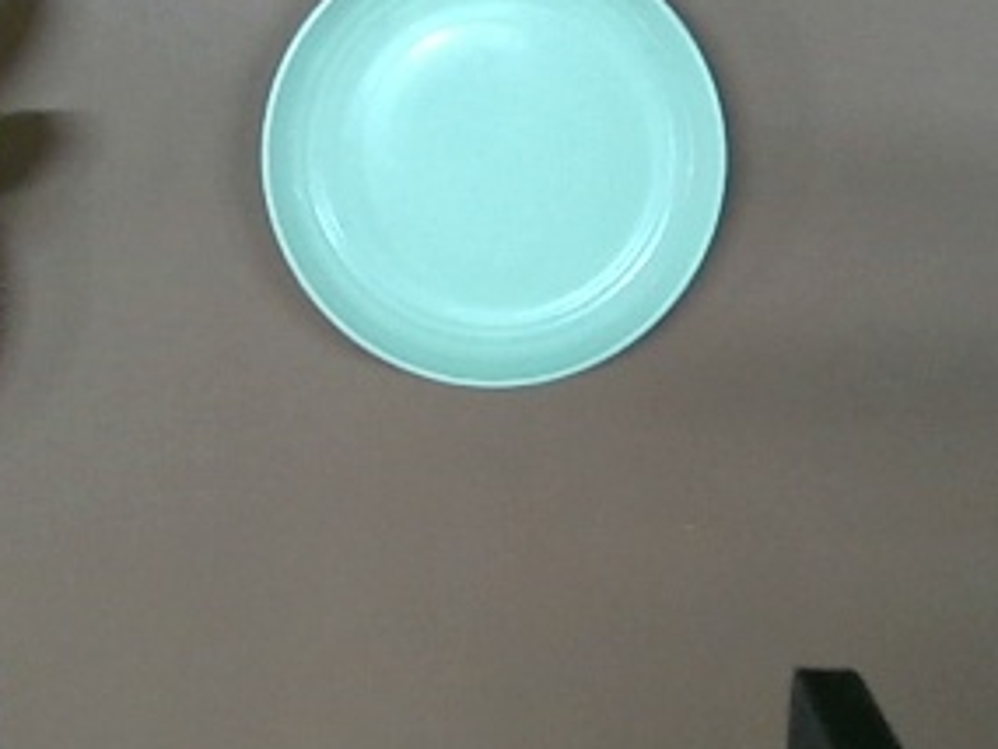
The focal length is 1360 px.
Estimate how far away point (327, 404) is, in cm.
63.2
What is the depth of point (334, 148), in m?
0.60
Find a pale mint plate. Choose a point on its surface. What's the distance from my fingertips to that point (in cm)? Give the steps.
Where the fingertips would meet: at (391, 744), depth ~ 16.4 cm
Pale mint plate: at (491, 127), depth ~ 60.2 cm
Forward = object depth - fingertip depth = 60.2 - 16.4 = 43.8 cm
Right of the fingertips ~ 1.7 cm
Down from the fingertips ~ -10.8 cm
Distance = sqrt(forward**2 + right**2 + down**2) = sqrt(43.8**2 + 1.7**2 + (-10.8)**2) = 45.1 cm
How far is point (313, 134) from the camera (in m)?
0.60
